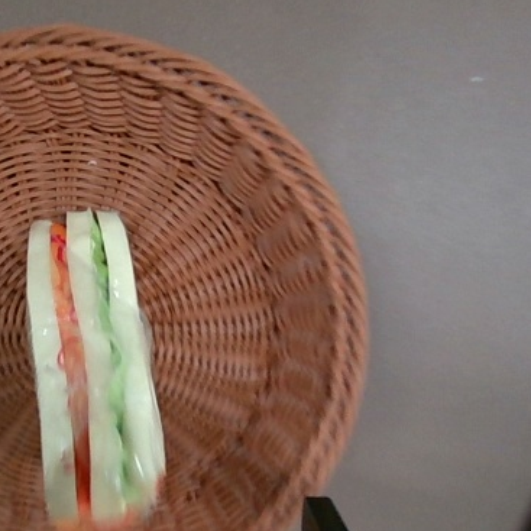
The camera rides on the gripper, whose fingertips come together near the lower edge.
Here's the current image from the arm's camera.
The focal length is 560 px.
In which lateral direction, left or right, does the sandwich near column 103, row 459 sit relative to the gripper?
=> Left.
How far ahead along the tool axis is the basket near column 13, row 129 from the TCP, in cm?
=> 15.3 cm.
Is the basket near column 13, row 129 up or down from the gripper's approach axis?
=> Up.
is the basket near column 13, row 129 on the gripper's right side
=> No.
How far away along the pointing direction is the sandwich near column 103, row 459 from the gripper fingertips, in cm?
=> 6.5 cm.
